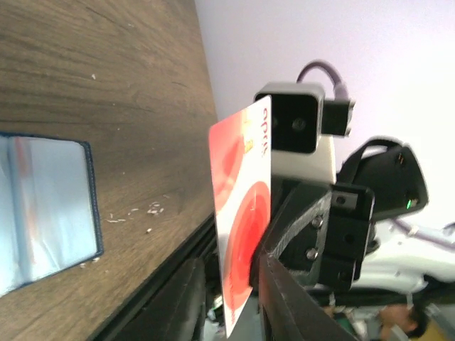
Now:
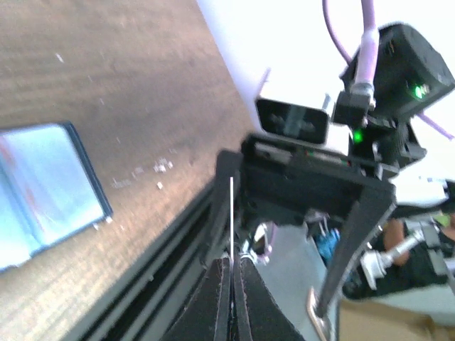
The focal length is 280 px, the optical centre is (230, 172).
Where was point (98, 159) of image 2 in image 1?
[102, 188]
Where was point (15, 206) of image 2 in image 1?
[13, 225]
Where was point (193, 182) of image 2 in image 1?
[176, 233]
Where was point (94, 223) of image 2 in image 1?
[81, 262]
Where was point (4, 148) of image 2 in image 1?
[23, 155]
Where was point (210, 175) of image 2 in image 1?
[192, 230]
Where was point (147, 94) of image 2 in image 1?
[156, 133]
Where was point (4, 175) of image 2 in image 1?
[14, 186]
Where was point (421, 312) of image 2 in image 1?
out of view
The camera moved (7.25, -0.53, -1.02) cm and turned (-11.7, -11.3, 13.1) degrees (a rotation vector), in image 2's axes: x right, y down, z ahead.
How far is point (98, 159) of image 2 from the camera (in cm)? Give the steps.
Match in image 1: (102, 188)
Lens distortion: small
Corrected for the turn = (102, 188) rotated by (11.7, 11.3, -13.1) degrees = (164, 153)
Shift in x = 164 - 98 = 66 px
Pixels from centre = 164 - 230 = -66 px
Depth = (focal length * move right - pixels from centre * move ahead) / shift = (280 * 7.25 - (-66) * (-1.02)) / 66 = (2030 - 67.32) / 66 = 1962.68 / 66 = 29.7 cm
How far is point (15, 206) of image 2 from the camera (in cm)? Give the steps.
Match in image 1: (13, 225)
Lens distortion: small
Corrected for the turn = (13, 225) rotated by (11.7, 11.3, -13.1) degrees = (104, 200)
Shift in x = 104 - 15 = 89 px
Pixels from centre = 104 - 230 = -126 px
Depth = (focal length * move right - pixels from centre * move ahead) / shift = (280 * 7.25 - (-126) * (-1.02)) / 89 = (2030 - 128.52) / 89 = 1901.48 / 89 = 21.4 cm
